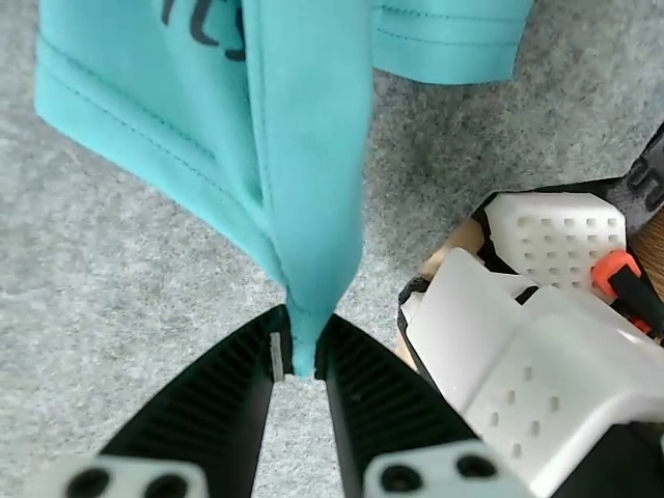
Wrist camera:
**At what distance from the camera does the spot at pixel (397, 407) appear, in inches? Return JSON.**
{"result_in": 3.6}

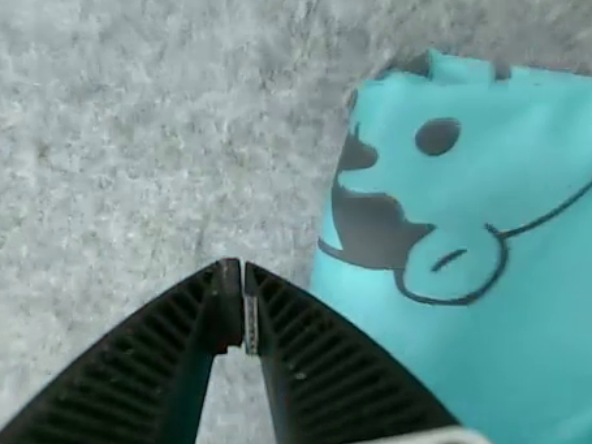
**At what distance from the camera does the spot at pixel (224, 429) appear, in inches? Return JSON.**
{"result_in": 8.1}

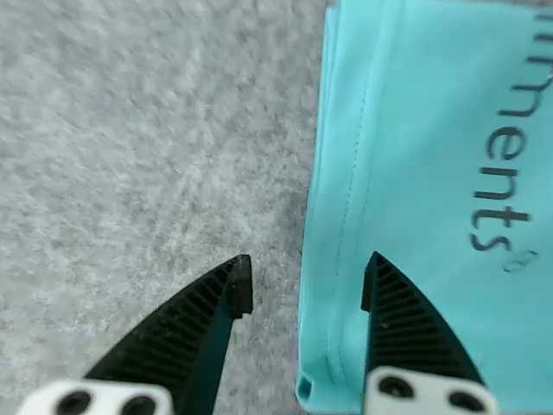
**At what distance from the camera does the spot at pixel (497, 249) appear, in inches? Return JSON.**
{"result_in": 5.7}

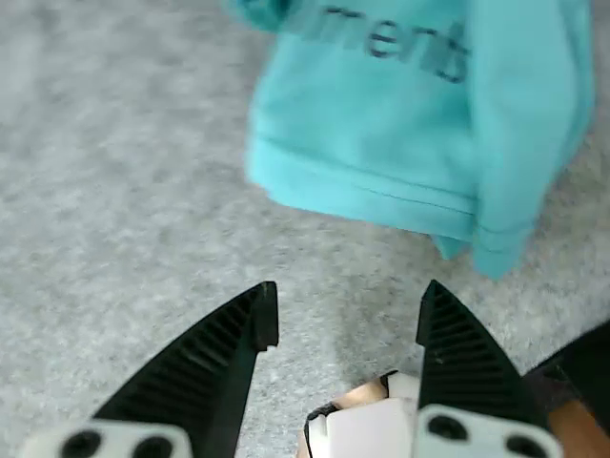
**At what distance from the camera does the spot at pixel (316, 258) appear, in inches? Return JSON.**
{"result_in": 8.2}

